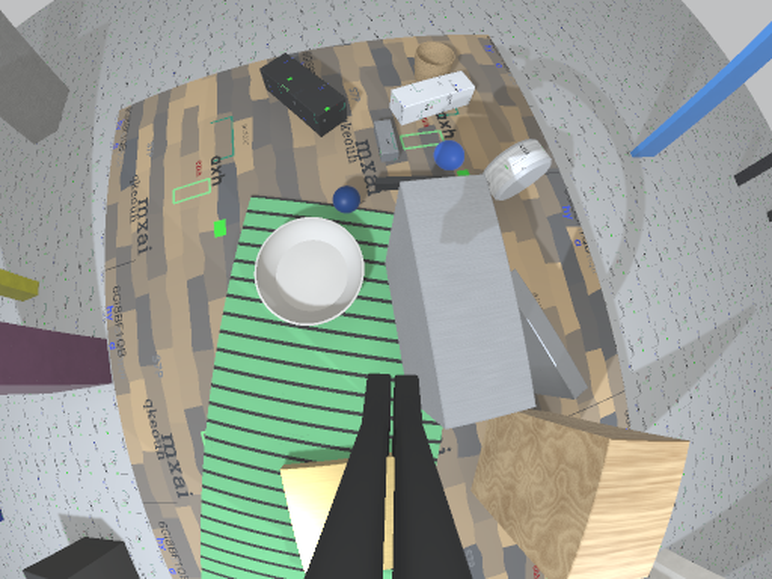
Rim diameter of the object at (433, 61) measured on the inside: 0.05 m
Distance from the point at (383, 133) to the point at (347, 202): 0.11 m
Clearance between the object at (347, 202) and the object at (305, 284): 0.02 m
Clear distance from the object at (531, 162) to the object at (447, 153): 0.03 m
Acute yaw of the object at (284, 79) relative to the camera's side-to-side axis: 46°
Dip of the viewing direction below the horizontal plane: 78°
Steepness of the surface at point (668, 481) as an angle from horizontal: 0°
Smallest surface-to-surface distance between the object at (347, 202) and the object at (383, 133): 0.06 m
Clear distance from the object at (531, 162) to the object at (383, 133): 0.10 m
